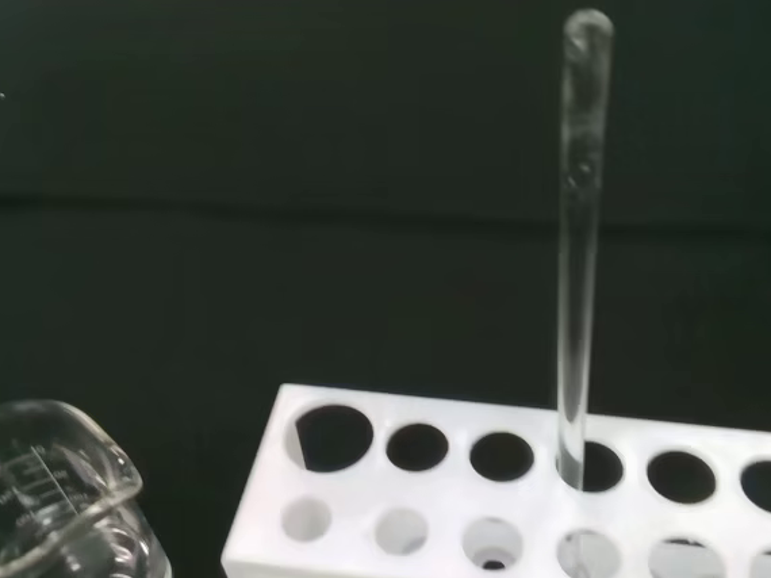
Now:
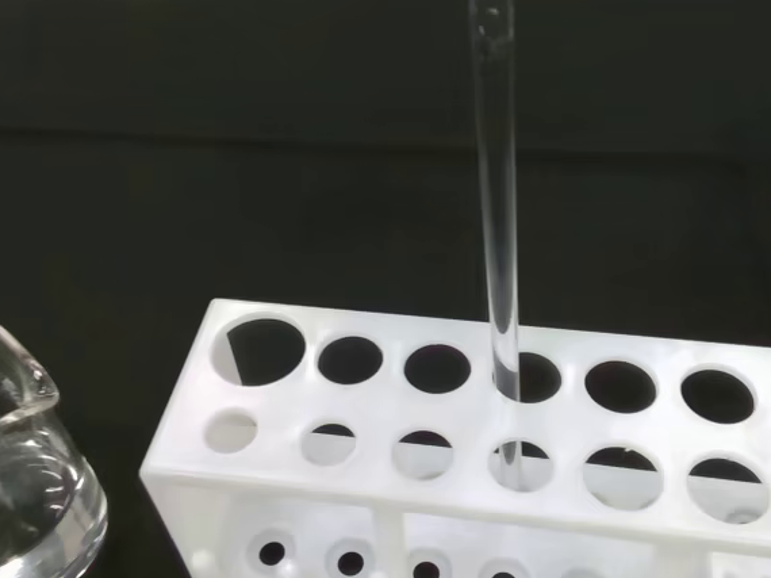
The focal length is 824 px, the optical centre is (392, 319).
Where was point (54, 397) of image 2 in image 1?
[138, 484]
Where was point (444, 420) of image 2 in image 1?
[511, 509]
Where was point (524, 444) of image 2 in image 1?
[587, 532]
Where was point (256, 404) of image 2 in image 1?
[329, 491]
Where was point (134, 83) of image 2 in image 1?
[183, 149]
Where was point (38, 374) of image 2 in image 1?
[121, 461]
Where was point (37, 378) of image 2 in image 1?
[120, 465]
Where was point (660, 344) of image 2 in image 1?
[718, 435]
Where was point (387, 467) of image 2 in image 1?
[459, 558]
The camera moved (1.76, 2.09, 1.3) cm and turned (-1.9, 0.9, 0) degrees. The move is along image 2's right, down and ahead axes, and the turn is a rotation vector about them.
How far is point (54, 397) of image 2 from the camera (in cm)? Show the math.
In image 1: (138, 484)
Lens distortion: small
Without the rotation = (138, 484) rotated by (1.9, -0.9, 0) degrees = (125, 457)
Disparity in x = 125 - 54 = 71 px
Pixels from centre = 125 - 392 = -267 px
Depth = (focal length * move right - pixels from centre * move ahead) / disparity = (824 * 1.76 - (-267) * 1.3) / 71 = (1450.24 - (-347.1)) / 71 = 1797.34 / 71 = 25.3 cm
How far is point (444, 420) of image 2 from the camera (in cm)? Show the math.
In image 1: (511, 509)
Lens distortion: small
Without the rotation = (511, 509) rotated by (1.9, -0.9, 0) degrees = (497, 480)
Disparity in y = 480 - 420 = 60 px
Pixels from centre = 480 - 319 = 161 px
Depth = (focal length * move down - pixels from centre * move ahead) / disparity = (824 * 2.09 - 161 * 1.3) / 60 = (1722.16 - 209.3) / 60 = 1512.86 / 60 = 25.2 cm
